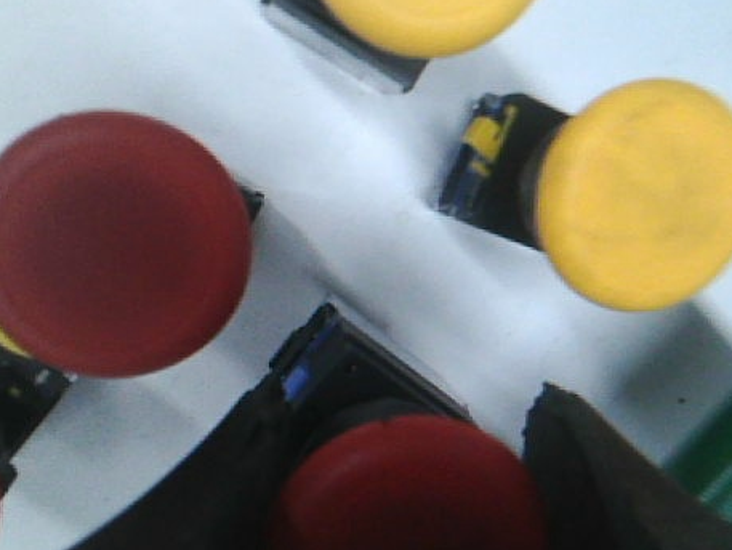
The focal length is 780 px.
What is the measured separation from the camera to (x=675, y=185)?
125 mm

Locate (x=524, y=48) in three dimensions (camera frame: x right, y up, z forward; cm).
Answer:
(3.9, 5.6, 19.2)

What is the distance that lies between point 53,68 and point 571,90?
121 millimetres

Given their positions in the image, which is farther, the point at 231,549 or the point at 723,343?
the point at 723,343

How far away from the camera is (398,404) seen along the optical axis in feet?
0.453

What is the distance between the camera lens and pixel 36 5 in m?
0.173

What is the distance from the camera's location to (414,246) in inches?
7.75

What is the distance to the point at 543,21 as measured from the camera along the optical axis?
19.1 cm

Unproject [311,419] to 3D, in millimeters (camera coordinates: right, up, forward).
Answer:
(-10, -25, 139)

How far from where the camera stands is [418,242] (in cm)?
19.7

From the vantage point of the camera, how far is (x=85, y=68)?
6.97 inches

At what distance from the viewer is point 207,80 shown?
7.14 inches

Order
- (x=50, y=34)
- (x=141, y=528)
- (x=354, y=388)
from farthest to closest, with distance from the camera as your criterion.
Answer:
(x=50, y=34)
(x=354, y=388)
(x=141, y=528)

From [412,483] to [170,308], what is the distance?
4.3cm

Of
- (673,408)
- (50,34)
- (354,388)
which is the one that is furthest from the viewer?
(673,408)

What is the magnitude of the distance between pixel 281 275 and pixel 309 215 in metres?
0.016

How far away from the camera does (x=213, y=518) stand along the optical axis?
8.4 cm

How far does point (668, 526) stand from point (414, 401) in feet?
0.215

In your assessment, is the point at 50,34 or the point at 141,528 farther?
the point at 50,34

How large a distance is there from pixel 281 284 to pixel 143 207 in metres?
0.083

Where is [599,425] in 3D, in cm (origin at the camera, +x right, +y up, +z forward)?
(3.3, -2.1, 11.0)

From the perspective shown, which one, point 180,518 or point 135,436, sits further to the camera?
point 135,436

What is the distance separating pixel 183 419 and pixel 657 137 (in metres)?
0.129
